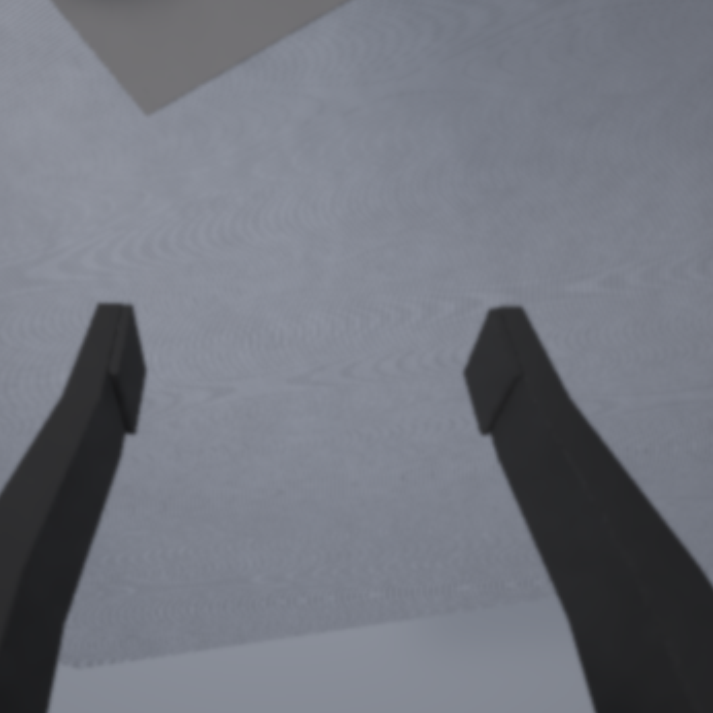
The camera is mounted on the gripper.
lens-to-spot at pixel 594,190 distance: 1.5 metres
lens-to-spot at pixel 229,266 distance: 1.6 metres
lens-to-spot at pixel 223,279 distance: 1.7 metres
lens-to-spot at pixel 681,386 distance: 2.3 metres
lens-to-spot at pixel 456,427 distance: 2.4 metres
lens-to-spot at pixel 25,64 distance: 1.1 metres
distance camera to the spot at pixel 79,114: 1.2 metres
